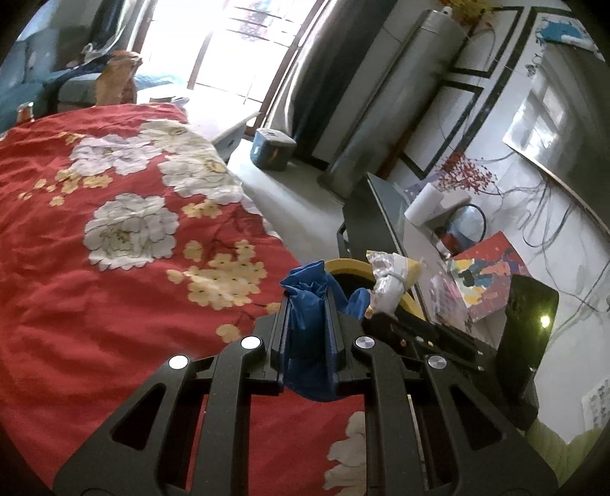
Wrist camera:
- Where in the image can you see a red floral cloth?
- x=114, y=229
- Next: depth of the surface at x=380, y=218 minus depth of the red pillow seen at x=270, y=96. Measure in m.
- No red pillow visible
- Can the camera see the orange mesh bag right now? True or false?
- False
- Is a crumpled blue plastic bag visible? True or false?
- True
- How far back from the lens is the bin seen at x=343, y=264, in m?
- 0.42m
